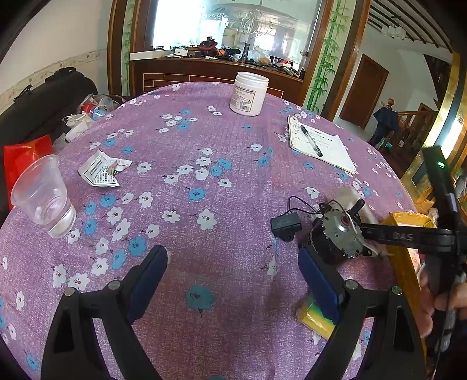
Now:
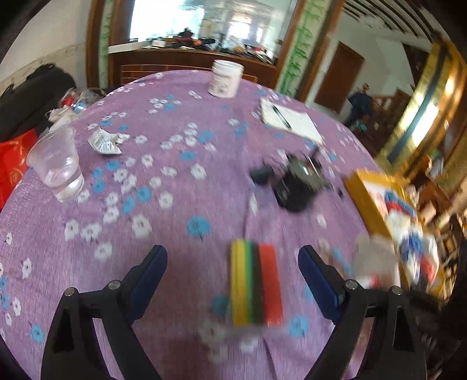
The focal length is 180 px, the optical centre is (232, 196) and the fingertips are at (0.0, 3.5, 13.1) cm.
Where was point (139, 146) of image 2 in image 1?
[140, 176]
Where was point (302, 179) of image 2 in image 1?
[336, 242]
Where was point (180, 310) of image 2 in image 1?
out of view
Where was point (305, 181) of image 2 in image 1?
[340, 245]
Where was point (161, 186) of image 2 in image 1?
[159, 238]
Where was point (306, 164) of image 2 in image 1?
[343, 219]
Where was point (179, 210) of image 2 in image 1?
[177, 272]
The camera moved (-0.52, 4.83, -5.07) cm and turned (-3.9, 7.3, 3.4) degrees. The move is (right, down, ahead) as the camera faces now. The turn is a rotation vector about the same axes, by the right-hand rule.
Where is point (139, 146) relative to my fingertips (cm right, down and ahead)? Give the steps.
Match in image 1: (140, 176)
Lens distortion: too large to triangulate
Depth by eye ≈ 25.2 cm
Right of the camera ≈ -15.0 cm
Down from the camera ≈ -8.2 cm
Offset = (right, down, depth) − fingertips = (-15.0, -8.2, 25.2) − (0.0, 3.5, 13.1) = (-15.0, -11.7, 12.1) cm
Is that point where the fingertips would close? no
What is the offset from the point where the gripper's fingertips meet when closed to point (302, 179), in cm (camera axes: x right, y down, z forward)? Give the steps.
Match in image 1: (336, 242)
Lens distortion: too large to triangulate
Depth by eye ≈ 20.3 cm
Right of the camera ≈ 8.3 cm
Down from the camera ≈ -2.1 cm
Offset = (right, down, depth) − fingertips = (8.3, -2.1, 20.3) − (0.0, 3.5, 13.1) = (8.3, -5.6, 7.2) cm
Is that point where the fingertips would close? no
